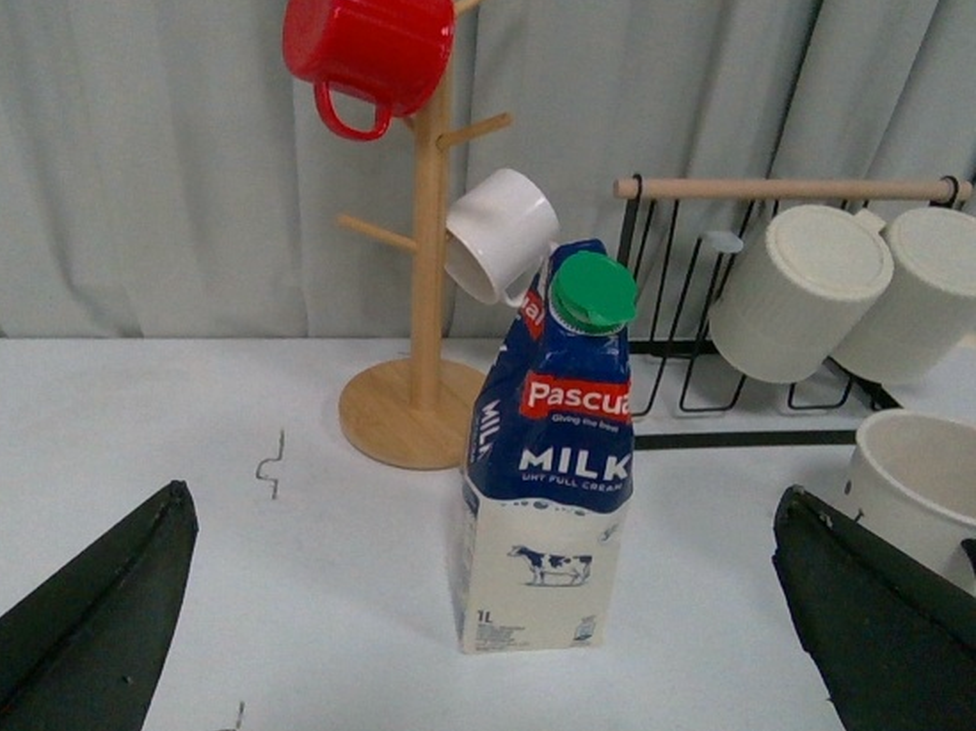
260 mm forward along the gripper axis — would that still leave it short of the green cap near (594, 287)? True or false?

false

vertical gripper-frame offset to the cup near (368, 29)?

up: 28 mm

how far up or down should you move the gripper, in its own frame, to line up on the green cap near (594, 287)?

down: 46 mm

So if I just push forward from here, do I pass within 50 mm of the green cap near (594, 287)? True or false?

false

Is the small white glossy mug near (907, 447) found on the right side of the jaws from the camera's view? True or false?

true

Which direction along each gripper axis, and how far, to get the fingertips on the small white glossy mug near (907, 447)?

right: 285 mm, down: 191 mm, forward: 248 mm

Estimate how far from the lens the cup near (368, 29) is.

349 mm

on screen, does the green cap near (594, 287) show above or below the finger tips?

above

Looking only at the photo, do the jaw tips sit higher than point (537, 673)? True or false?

true

